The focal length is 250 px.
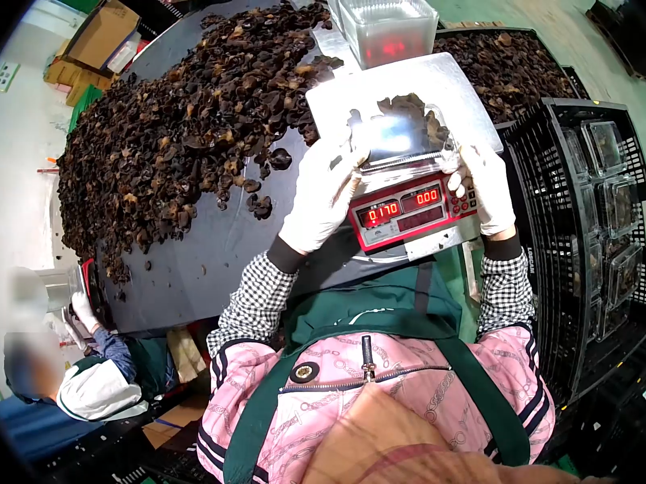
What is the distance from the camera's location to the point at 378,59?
43.2 centimetres

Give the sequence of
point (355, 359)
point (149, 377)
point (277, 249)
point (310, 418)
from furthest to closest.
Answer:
1. point (149, 377)
2. point (277, 249)
3. point (355, 359)
4. point (310, 418)

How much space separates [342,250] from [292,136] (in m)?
0.267

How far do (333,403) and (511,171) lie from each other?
1.826 ft

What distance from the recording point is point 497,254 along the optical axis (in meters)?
0.291

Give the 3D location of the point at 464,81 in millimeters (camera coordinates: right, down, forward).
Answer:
(247, -281, 313)

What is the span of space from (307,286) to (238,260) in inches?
6.77

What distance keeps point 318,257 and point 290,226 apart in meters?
0.158

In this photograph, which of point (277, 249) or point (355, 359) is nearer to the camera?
point (355, 359)

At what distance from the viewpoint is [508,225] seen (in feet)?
0.847

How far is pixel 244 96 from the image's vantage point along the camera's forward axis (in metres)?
0.457

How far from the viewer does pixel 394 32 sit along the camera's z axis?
32.9cm

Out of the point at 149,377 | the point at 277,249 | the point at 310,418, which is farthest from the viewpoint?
the point at 149,377

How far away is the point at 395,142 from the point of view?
30.2 centimetres

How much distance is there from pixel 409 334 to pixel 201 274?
0.502 m

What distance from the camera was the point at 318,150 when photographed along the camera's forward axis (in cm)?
31.4

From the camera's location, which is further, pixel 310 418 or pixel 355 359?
pixel 355 359

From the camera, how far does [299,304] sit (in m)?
0.515

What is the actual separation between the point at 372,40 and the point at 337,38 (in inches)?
6.50

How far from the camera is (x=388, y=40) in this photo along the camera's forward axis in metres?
0.371

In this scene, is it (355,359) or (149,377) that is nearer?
(355,359)

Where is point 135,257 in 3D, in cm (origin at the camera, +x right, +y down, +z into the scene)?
(-61.4, 5.2, 63.6)

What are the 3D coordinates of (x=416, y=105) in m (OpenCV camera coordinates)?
(0.133, -0.195, 0.297)
